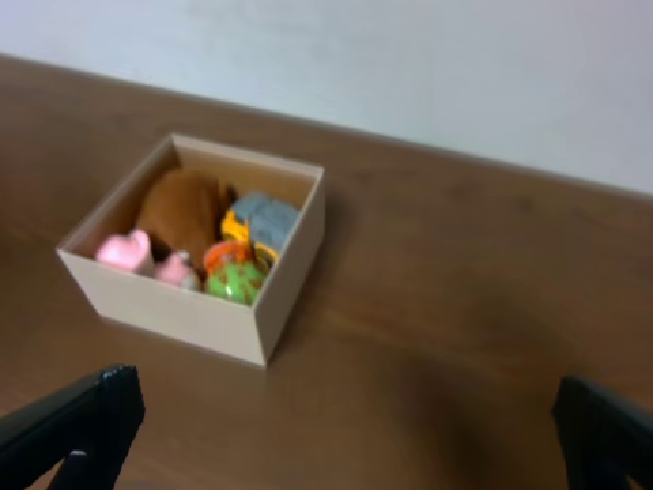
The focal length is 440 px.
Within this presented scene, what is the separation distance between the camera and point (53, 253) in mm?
520

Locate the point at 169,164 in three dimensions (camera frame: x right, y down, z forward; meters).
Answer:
(-0.175, -0.090, 0.499)

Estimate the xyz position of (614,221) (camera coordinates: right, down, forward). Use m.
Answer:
(0.383, -0.032, 0.567)

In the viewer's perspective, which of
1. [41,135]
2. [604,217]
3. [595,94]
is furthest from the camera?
[41,135]

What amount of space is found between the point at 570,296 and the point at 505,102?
264mm

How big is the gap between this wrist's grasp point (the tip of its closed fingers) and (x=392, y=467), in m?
0.319

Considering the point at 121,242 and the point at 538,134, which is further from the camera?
the point at 538,134

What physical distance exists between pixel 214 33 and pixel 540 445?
657 millimetres

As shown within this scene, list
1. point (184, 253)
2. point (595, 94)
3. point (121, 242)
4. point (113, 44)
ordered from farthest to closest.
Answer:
1. point (113, 44)
2. point (595, 94)
3. point (184, 253)
4. point (121, 242)

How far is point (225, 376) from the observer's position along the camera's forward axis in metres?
0.423

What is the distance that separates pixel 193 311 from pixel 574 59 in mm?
507

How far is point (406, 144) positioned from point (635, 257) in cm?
34.2

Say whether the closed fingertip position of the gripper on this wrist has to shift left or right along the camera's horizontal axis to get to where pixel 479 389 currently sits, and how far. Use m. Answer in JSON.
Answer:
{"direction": "right", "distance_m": 0.142}

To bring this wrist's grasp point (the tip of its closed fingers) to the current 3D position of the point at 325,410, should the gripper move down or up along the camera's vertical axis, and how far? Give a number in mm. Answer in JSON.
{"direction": "down", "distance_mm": 116}

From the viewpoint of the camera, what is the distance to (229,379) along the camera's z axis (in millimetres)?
421

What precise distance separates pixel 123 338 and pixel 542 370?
1.372 feet

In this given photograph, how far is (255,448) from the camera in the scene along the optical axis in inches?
14.96

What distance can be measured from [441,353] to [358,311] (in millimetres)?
96

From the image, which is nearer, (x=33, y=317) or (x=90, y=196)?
(x=33, y=317)

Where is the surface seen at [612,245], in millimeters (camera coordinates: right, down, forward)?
(361, 1, 538)

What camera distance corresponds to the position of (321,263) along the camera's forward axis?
0.515 m

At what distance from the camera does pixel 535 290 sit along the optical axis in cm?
49.1

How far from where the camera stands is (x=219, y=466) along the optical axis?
370 millimetres

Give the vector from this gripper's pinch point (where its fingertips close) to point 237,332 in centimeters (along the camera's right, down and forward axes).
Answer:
(-8.0, 4.1, 29.1)

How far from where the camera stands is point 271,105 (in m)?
0.709

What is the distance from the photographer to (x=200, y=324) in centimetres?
39.8

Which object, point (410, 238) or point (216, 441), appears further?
point (410, 238)
